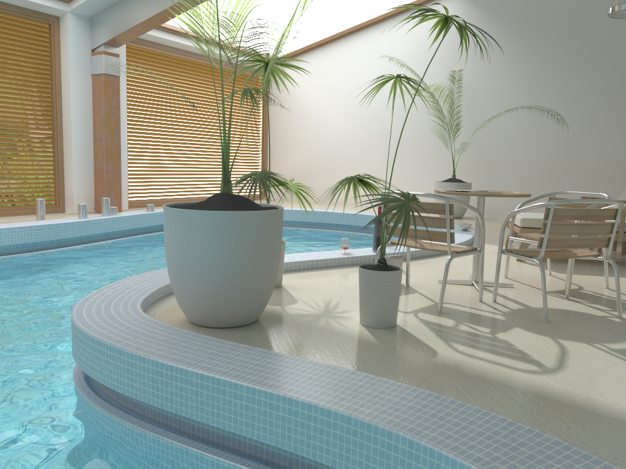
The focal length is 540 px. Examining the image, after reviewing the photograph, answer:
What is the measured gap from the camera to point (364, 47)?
1144 centimetres

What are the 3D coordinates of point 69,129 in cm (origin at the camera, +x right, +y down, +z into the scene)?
(-377, -163, 839)

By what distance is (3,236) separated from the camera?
241 inches

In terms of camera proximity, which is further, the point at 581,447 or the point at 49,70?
the point at 49,70

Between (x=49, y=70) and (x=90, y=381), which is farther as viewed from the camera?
(x=49, y=70)

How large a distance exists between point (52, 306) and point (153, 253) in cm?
255

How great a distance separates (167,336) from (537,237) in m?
3.14

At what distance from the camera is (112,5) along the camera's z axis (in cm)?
817

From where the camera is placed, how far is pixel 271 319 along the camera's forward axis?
3.10 m

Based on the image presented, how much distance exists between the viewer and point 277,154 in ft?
42.2

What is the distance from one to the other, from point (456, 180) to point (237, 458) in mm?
8256

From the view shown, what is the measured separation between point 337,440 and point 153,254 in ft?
17.2

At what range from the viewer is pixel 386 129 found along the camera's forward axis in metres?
11.4

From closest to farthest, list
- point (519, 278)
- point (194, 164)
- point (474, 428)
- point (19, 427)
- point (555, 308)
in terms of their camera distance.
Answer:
point (474, 428) → point (19, 427) → point (555, 308) → point (519, 278) → point (194, 164)

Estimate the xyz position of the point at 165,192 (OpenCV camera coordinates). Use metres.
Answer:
(-2.91, -0.84, 10.71)

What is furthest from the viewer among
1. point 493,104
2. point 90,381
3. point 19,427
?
point 493,104

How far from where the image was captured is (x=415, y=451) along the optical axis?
5.34ft

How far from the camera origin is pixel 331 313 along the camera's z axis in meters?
3.26

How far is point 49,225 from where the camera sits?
21.6 ft

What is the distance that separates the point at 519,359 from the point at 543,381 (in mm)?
261

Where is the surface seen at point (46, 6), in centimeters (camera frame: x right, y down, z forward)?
(-388, -332, 787)

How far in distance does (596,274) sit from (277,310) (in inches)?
122
